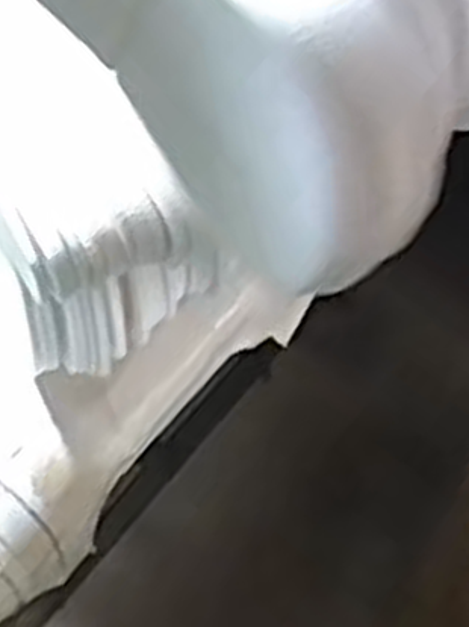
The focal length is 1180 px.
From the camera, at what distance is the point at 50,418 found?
2.051ft

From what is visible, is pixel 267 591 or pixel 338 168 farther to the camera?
pixel 267 591

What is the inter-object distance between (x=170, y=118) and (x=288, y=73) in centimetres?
6.5

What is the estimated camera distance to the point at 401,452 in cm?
154.1

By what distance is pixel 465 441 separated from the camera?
1546 mm

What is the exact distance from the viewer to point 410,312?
1513mm

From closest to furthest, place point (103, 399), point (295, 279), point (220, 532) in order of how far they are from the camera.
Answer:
point (295, 279) → point (103, 399) → point (220, 532)

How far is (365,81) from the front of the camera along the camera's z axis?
1.341 feet

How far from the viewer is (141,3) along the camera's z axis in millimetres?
416

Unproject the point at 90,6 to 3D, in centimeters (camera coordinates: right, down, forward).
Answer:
(-5.4, -11.4, 43.0)

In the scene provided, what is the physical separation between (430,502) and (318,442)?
15.3 centimetres

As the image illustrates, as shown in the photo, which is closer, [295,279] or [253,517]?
[295,279]

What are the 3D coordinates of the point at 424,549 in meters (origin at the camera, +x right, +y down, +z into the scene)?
(0.231, 0.285, 1.546)

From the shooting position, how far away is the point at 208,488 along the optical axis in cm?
152.8

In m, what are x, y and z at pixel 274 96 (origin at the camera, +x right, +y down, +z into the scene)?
(0.014, -0.073, 0.398)

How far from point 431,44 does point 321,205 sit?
8.3cm

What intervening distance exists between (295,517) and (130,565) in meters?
0.216

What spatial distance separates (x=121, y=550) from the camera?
1.493 m

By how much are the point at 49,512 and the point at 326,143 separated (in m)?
0.293

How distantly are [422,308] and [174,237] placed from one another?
102.2 centimetres

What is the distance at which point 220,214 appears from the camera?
44.3 centimetres

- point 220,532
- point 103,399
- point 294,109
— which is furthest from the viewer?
point 220,532
